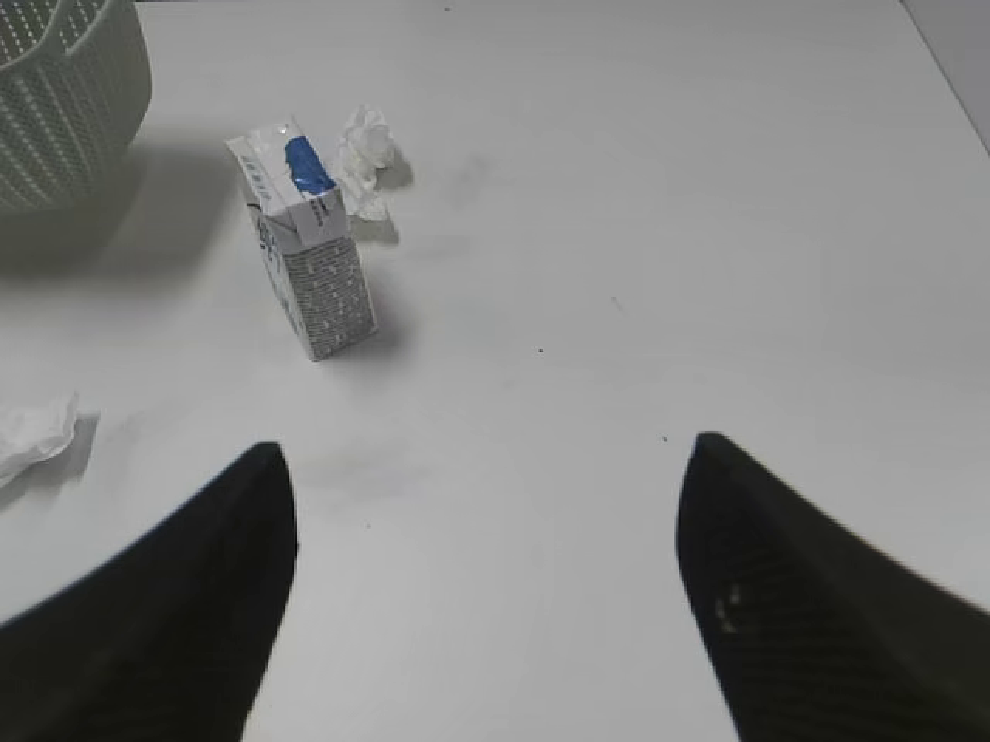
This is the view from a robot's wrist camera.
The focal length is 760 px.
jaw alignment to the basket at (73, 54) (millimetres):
left 196 / up 47
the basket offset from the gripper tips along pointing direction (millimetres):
300
